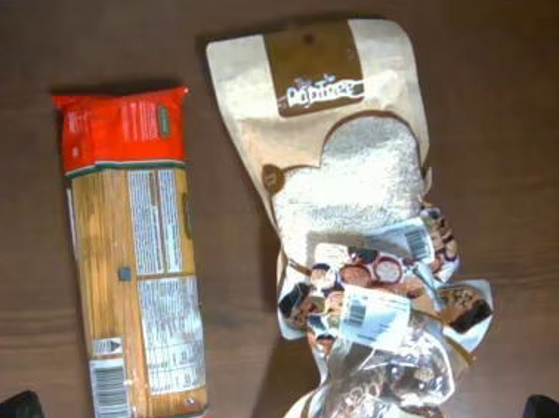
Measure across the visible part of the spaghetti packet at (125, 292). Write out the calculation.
Real span ≈ 8.0 cm
Edge pixels: (82, 296), (195, 287)
Span in pixels = sqrt((195 - 82)^2 + (296 - 287)^2) = 113 px
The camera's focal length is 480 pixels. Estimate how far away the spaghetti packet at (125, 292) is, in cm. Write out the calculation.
Distance from the camera = focal length * real span / span in pixels = 480 * 8.0 / 113 = 34.0 cm
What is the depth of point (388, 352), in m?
0.344
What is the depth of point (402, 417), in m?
0.357
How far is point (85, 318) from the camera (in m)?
0.342
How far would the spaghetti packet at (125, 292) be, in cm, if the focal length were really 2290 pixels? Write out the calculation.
Distance from the camera = focal length * real span / span in pixels = 2290 * 8.0 / 113 = 162.1 cm
